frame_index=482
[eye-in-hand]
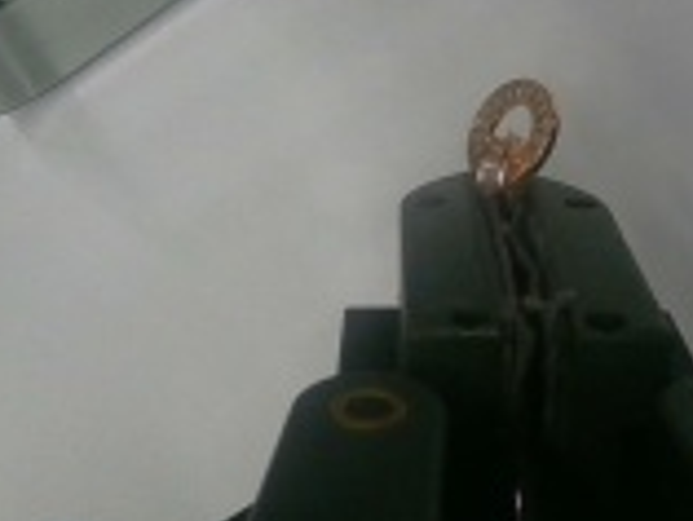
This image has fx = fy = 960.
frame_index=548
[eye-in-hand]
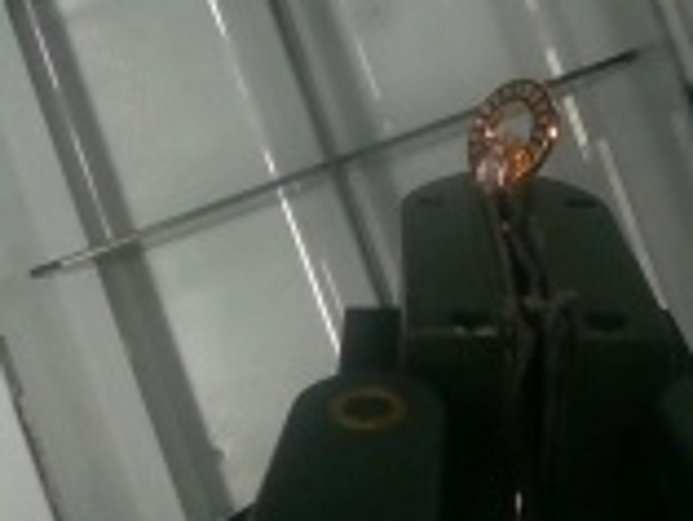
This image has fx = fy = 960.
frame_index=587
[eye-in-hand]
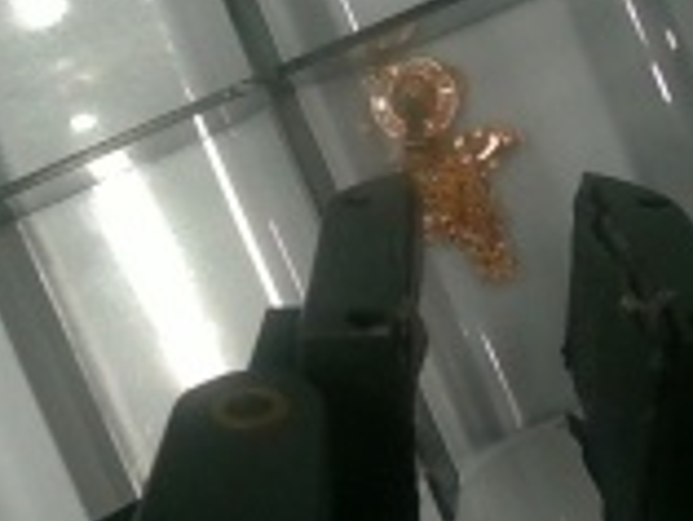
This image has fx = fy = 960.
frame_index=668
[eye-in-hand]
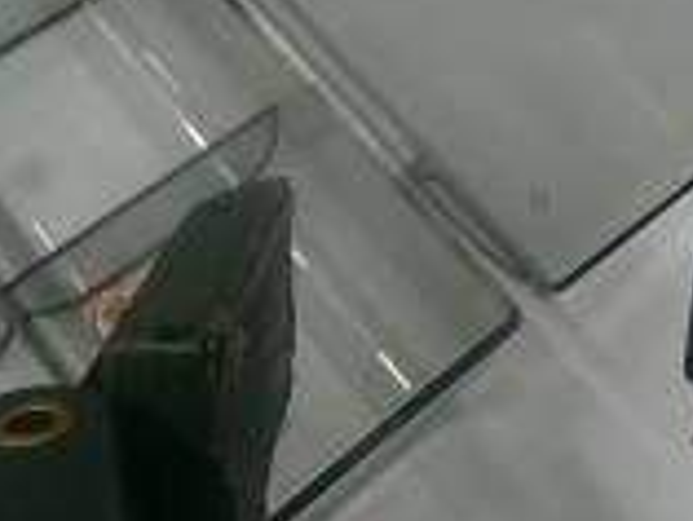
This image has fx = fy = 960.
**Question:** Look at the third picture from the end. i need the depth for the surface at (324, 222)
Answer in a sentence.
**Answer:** The depth is 19.8 cm.

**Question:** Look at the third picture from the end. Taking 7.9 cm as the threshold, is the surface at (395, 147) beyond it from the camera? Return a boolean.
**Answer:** true

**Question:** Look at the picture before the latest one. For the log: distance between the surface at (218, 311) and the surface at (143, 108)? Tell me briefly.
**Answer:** Looks like 3.2 cm.

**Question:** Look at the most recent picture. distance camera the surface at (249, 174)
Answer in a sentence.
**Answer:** The depth is 19.5 cm.

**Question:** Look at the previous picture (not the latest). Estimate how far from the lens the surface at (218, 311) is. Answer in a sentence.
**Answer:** That's 14.4 cm.

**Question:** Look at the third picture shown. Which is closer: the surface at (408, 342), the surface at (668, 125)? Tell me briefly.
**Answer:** Closer: the surface at (408, 342)

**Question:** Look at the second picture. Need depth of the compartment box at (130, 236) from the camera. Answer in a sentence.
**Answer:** The compartment box at (130, 236) sits about 20.1 cm away.

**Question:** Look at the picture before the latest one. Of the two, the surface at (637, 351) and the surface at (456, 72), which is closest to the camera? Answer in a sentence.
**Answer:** It's the surface at (637, 351).

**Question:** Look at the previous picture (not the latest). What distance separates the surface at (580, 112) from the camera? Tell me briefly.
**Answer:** Looks like 13.5 cm.

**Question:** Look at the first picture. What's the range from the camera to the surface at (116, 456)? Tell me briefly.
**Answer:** Maybe 16.8 cm.

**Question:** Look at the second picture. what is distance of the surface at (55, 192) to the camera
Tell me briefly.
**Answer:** About 20.1 cm from the camera.

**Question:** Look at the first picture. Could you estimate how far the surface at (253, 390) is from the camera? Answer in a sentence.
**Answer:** The camera is 16.5 cm from the surface at (253, 390).

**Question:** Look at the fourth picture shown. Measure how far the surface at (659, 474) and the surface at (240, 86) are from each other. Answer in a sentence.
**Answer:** I get 11.7 cm.

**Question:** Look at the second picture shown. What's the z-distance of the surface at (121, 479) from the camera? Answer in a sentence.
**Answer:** I'd estimate 20.4 cm.

